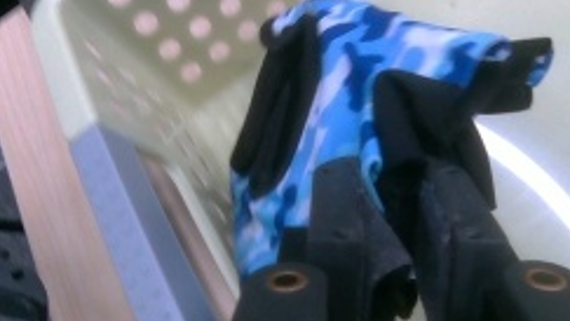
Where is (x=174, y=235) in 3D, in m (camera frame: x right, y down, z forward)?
(-0.027, 0.019, 0.130)

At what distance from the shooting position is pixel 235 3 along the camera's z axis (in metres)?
0.207

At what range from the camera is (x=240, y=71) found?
0.233 metres

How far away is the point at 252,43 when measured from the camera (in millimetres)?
225

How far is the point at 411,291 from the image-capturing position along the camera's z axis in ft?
0.282

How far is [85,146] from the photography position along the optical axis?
0.140 metres

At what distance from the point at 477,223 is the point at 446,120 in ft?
0.107

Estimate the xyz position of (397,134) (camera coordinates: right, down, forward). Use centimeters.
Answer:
(2.1, -0.5, 9.5)

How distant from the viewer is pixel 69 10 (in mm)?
175

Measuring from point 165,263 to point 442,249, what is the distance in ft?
0.221

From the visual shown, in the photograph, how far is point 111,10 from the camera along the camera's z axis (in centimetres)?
18.7

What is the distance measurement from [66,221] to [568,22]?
0.233m

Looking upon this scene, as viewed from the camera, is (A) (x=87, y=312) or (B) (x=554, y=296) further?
(A) (x=87, y=312)

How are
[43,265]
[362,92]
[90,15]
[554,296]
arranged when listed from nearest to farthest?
1. [554,296]
2. [362,92]
3. [90,15]
4. [43,265]

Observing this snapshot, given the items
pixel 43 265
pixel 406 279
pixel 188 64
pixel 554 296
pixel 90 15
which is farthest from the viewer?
pixel 43 265

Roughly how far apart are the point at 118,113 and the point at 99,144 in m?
0.023

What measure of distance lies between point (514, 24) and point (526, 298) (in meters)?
0.167

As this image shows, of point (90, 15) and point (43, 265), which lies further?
point (43, 265)

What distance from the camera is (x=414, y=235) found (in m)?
0.089

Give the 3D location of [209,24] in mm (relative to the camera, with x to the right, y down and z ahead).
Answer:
(-29, -55, 209)

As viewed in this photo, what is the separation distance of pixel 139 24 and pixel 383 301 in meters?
0.151

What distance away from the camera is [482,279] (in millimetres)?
70

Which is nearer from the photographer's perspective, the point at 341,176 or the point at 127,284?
the point at 341,176
